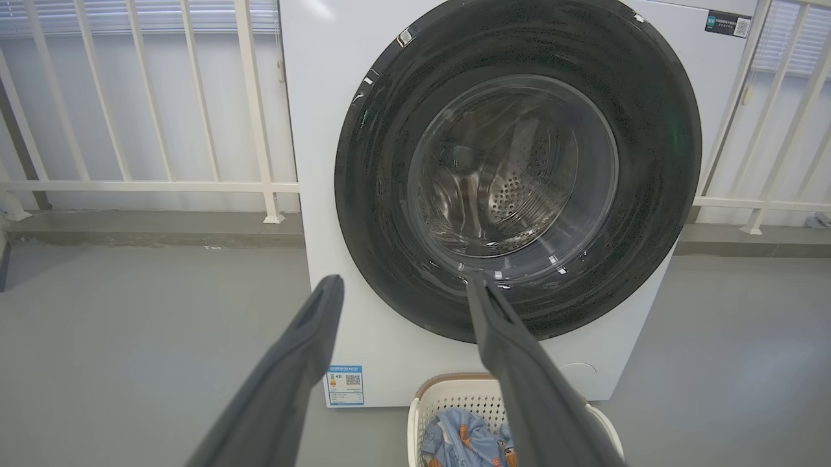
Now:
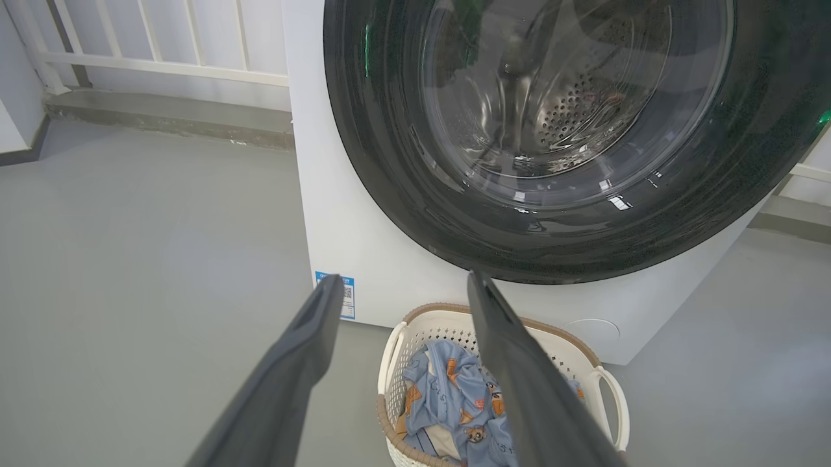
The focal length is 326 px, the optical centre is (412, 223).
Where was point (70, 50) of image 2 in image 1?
[34, 178]
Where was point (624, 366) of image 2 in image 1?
[607, 401]
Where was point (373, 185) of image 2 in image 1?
[378, 283]
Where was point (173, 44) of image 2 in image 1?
[142, 165]
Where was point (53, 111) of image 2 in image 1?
[14, 238]
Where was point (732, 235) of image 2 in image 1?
[656, 276]
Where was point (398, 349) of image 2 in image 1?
[417, 425]
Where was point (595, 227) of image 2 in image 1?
[555, 288]
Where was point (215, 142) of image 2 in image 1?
[189, 250]
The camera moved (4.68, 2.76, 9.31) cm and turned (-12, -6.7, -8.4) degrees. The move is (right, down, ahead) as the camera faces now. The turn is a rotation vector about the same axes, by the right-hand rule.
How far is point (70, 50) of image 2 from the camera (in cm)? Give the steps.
In image 1: (34, 178)
Lens distortion: too large to triangulate
Depth ≈ 120.3 cm
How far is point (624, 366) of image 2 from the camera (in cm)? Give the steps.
In image 1: (607, 401)
Lens distortion: small
Without the rotation = (607, 401) rotated by (12, 6.7, 8.4) degrees = (617, 357)
Shift in y = 357 − 366 = -9 px, too small to triangulate
Depth ≈ 57.9 cm
